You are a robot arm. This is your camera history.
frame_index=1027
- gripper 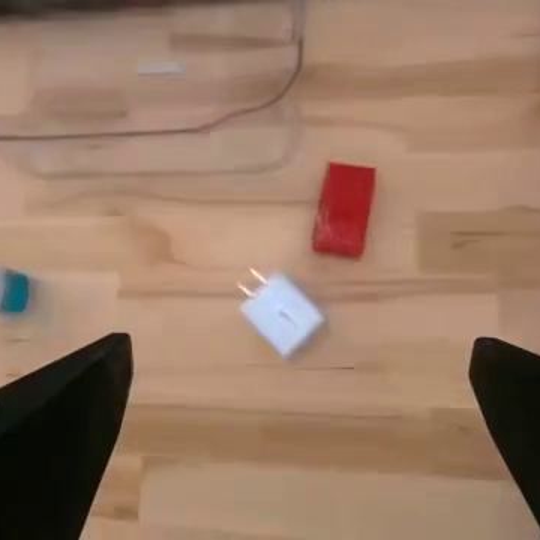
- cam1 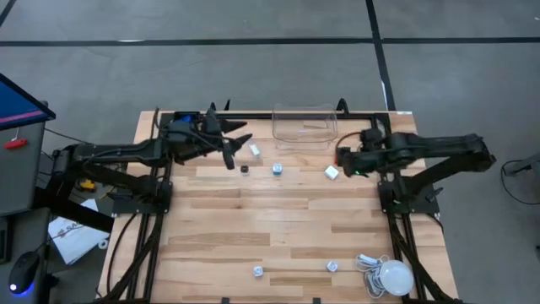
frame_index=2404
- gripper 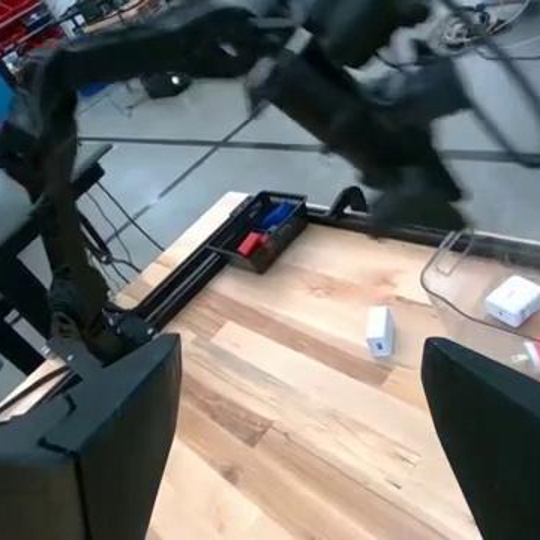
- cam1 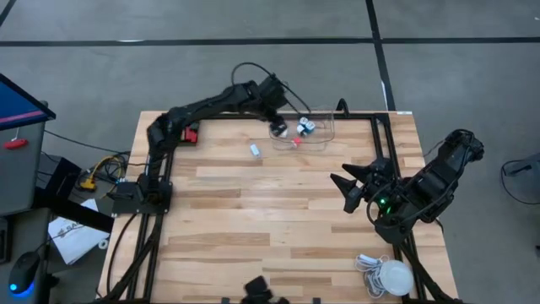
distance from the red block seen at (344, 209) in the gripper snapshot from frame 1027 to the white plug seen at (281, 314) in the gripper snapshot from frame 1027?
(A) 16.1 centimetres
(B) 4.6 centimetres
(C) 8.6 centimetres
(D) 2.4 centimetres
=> (C) 8.6 centimetres
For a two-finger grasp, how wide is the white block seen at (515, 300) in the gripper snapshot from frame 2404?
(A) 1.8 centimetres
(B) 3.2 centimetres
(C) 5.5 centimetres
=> (C) 5.5 centimetres
